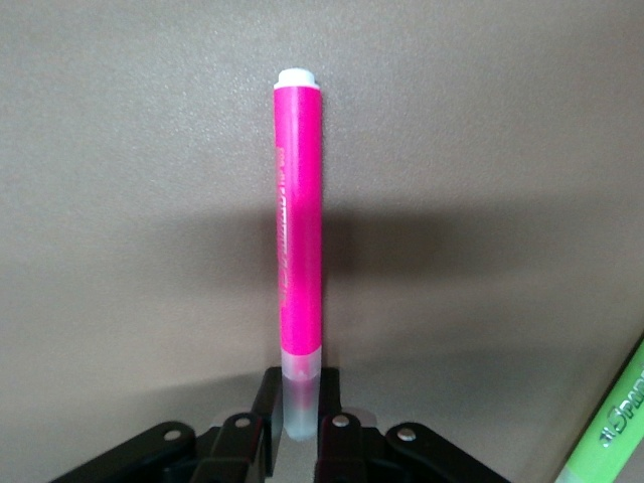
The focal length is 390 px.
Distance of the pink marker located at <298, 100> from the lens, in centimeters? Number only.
11.5
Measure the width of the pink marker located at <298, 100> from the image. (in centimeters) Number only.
1.4
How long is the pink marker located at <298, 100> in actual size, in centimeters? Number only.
12.9
